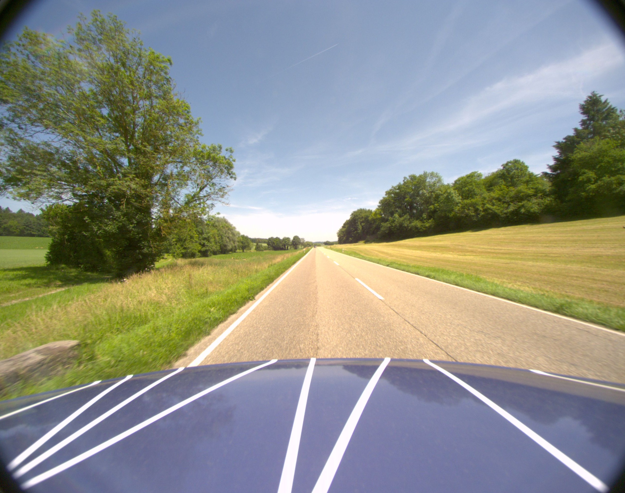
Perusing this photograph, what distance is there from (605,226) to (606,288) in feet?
107

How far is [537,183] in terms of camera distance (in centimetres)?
5836

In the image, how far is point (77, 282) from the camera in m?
18.8

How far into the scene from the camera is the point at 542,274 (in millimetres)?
13391

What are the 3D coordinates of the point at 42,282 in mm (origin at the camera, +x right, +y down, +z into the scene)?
(-20975, 2563, 16949)

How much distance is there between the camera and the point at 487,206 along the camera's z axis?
56.7 metres

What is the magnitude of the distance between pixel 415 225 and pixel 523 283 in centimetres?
7244

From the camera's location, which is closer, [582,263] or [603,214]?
[582,263]

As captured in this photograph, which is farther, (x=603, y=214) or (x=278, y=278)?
(x=603, y=214)

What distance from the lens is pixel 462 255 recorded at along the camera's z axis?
2663 cm

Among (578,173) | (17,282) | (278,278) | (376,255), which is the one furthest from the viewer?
(578,173)

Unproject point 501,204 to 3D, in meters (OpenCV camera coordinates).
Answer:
(47.99, -11.44, 55.95)

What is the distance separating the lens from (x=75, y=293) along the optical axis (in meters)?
13.2

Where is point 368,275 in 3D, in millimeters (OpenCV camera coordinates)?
(3085, 1528, 12400)

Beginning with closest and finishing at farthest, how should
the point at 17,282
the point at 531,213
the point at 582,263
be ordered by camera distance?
the point at 582,263 < the point at 17,282 < the point at 531,213

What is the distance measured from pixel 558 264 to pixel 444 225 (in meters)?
60.9

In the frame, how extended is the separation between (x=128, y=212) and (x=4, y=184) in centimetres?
1318

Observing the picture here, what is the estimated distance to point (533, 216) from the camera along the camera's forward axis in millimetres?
49486

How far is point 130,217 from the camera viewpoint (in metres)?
17.0

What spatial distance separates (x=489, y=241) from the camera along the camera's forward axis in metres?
32.5

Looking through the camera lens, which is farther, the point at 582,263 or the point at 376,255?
the point at 376,255

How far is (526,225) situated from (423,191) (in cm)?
3601

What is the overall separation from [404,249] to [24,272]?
47976mm
